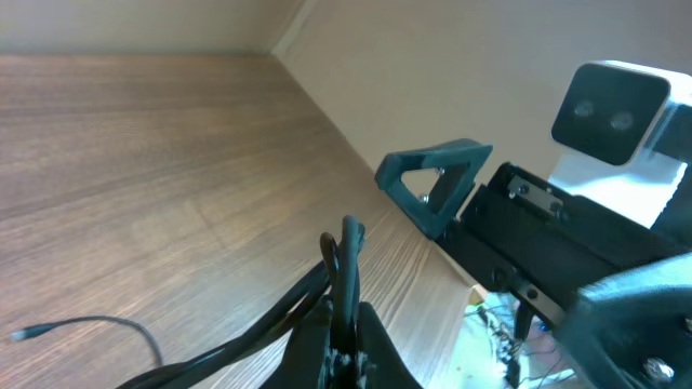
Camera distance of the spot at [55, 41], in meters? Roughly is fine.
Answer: 0.50
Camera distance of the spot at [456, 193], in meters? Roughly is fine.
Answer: 0.21
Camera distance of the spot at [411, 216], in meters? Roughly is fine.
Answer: 0.20
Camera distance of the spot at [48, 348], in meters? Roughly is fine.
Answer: 0.32
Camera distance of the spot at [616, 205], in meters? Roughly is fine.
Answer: 0.18
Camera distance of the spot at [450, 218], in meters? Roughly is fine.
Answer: 0.22
